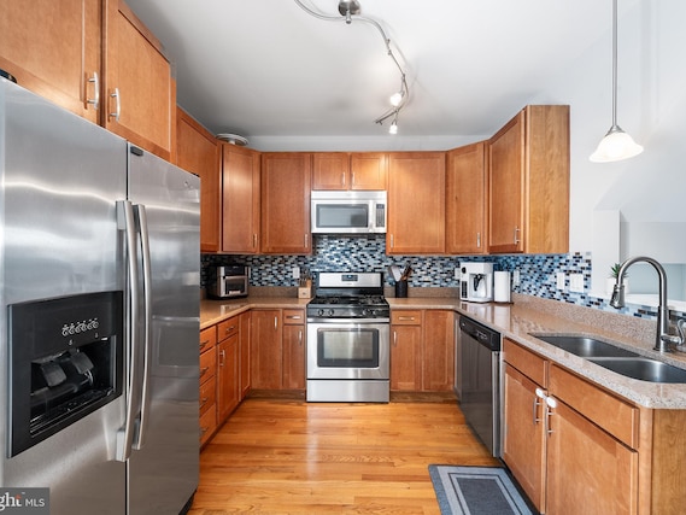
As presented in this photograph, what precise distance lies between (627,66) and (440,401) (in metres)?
2.68

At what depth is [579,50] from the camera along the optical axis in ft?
6.59

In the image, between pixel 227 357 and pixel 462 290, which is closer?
pixel 227 357

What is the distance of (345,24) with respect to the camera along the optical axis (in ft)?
5.94

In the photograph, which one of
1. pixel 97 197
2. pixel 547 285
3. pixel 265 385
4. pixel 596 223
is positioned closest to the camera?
pixel 97 197

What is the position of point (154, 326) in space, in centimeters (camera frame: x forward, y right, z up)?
(129, -71, -26)

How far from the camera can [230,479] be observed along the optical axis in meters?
1.99

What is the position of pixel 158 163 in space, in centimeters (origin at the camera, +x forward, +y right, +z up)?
(134, -72, 37)

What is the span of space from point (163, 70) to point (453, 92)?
1.94 metres

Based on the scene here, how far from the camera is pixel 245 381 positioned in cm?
294

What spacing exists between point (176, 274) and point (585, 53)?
8.55ft

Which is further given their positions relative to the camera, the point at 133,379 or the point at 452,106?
the point at 452,106

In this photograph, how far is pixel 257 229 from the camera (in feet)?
10.7

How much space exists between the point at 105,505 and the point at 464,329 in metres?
2.30

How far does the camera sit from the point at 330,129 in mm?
3335

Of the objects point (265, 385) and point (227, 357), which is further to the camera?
point (265, 385)

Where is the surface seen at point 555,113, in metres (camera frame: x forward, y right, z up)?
(2.22, 1.42, 0.96)

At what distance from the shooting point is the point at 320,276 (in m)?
3.51

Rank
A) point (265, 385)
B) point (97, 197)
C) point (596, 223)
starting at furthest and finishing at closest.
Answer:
point (265, 385) > point (596, 223) > point (97, 197)

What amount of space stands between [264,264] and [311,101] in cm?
168

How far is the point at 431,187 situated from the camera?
3.23 m

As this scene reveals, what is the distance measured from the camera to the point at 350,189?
3251mm

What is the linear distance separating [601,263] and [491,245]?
892mm
